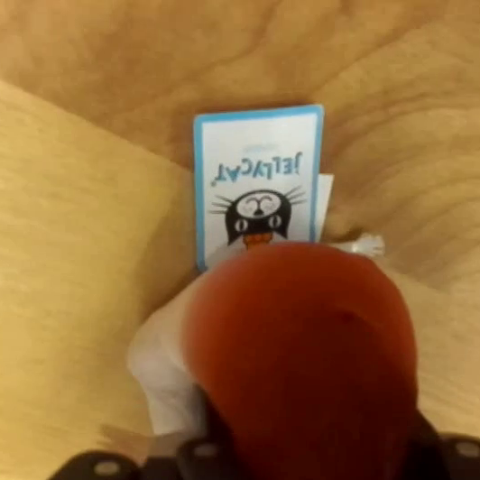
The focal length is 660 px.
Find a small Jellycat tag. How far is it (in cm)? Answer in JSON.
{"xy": [262, 163], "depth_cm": 16.4}
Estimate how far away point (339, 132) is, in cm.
16.6
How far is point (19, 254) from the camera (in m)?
0.169
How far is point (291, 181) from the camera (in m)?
0.167
